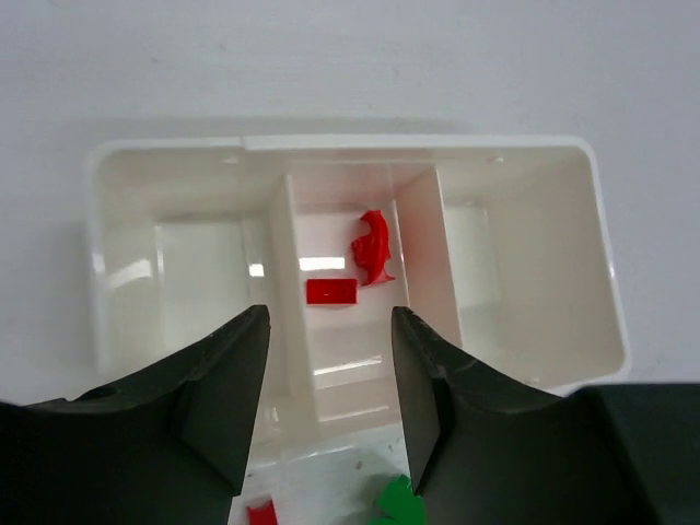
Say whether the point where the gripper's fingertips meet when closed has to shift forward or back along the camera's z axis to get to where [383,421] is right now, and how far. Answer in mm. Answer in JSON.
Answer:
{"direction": "forward", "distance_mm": 48}

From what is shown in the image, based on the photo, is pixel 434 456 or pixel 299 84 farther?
pixel 299 84

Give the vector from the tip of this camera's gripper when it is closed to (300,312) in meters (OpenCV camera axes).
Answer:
(-0.020, 0.006, 0.066)

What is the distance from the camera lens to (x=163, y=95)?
10.69 inches

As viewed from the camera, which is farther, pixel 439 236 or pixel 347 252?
pixel 347 252

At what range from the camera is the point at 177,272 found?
0.852 feet

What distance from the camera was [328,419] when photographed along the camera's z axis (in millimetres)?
211

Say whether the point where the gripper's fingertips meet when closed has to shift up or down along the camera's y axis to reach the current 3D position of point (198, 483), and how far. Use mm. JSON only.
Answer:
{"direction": "down", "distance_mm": 25}

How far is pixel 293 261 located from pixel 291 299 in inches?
1.02

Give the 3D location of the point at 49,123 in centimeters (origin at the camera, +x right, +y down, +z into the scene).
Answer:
(-17.9, -8.6, 25.1)

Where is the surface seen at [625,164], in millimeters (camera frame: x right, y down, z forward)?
(247, -94, 383)

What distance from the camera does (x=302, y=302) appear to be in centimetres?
21.4

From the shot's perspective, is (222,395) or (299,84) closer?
(222,395)

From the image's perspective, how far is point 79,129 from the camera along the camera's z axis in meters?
0.255

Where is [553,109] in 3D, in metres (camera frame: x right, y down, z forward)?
(0.174, -0.137, 0.366)

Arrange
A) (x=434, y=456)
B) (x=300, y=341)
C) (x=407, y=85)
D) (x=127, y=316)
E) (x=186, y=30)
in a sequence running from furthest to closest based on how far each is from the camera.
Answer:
(x=407, y=85), (x=186, y=30), (x=300, y=341), (x=127, y=316), (x=434, y=456)

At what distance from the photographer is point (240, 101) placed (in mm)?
286

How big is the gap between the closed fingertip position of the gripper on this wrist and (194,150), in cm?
10.0

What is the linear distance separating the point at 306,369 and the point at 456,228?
16.6 cm

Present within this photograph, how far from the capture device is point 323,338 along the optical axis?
27.9 centimetres

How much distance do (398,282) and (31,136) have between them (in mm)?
241

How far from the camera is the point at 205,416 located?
83 mm

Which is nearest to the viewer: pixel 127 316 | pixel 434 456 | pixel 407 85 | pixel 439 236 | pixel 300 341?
pixel 434 456

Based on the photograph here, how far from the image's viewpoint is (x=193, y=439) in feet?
0.253

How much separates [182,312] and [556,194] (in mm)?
243

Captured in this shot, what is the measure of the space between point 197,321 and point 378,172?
0.461 feet

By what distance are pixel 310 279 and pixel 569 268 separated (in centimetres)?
16.2
